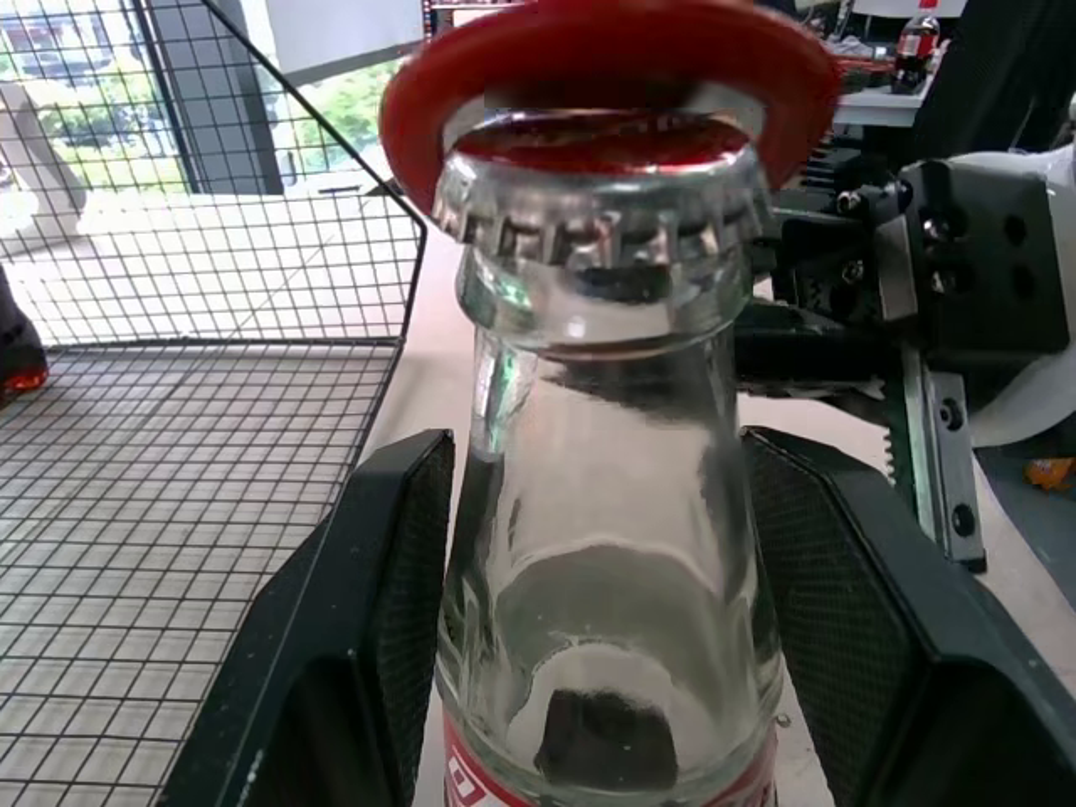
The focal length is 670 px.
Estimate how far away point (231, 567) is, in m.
0.246
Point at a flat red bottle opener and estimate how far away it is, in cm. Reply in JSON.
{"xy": [609, 69], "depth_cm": 6.1}
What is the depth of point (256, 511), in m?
0.270
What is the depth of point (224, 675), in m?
0.060
